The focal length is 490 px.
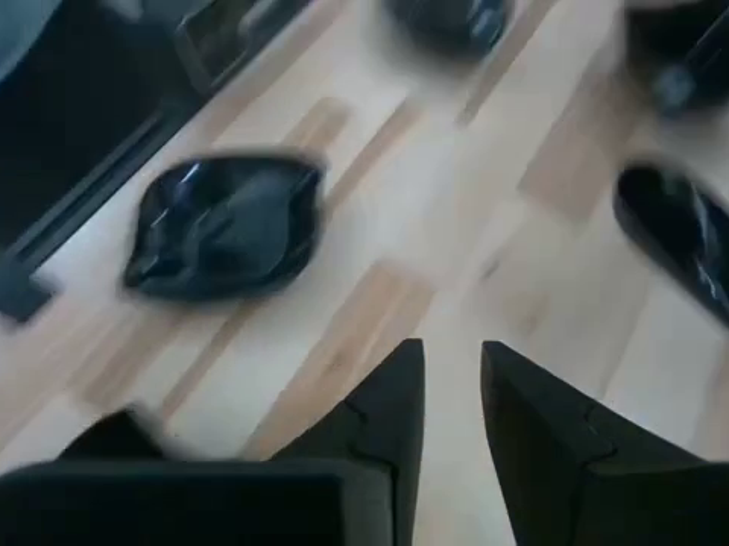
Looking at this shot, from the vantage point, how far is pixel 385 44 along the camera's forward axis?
0.334 meters

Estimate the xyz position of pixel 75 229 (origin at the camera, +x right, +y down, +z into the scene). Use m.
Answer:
(-0.153, -0.023, 0.276)

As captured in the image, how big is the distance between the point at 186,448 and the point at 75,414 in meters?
0.054

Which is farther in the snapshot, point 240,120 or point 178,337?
point 240,120

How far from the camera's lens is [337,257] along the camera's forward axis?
266 mm

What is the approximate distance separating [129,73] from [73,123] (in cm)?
4.6

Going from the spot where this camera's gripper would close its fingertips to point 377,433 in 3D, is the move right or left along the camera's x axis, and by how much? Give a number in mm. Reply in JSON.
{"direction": "left", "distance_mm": 19}

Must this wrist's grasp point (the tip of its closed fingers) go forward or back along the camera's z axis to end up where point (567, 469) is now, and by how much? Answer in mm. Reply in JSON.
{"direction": "back", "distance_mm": 47}

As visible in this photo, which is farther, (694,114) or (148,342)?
(694,114)

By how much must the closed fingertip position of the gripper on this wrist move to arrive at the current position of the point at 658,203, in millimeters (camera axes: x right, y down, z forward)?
(88, -45, 66)

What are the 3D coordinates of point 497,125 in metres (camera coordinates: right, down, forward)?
(0.084, -0.093, 0.304)

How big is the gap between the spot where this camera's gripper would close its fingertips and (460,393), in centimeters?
13.4

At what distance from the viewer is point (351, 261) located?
10.41 inches

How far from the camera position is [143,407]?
9.26 inches

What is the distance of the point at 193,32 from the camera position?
287mm

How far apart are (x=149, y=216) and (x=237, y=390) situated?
0.093 meters

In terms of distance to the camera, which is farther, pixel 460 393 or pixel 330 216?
pixel 330 216

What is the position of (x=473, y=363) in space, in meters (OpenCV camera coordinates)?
(0.054, 0.045, 0.239)

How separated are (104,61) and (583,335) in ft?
1.090

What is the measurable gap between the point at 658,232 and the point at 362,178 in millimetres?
164

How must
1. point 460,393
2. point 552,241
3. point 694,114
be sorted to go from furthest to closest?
point 694,114, point 552,241, point 460,393

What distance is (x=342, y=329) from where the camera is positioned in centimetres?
24.8

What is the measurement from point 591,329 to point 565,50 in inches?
8.08

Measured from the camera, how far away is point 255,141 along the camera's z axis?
30.0cm

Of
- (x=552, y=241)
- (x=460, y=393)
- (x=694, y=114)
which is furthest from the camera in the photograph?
(x=694, y=114)

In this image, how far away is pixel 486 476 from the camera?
0.712 ft

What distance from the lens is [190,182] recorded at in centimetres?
25.3
